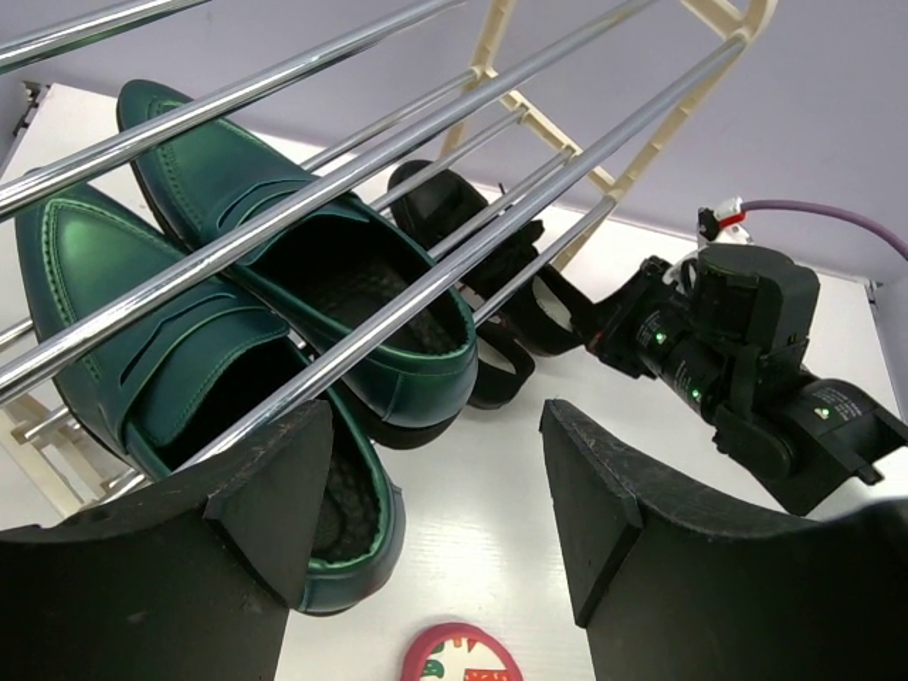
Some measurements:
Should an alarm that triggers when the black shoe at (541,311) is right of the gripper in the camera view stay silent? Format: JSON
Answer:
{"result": "no"}
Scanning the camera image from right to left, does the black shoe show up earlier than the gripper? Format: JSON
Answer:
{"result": "yes"}
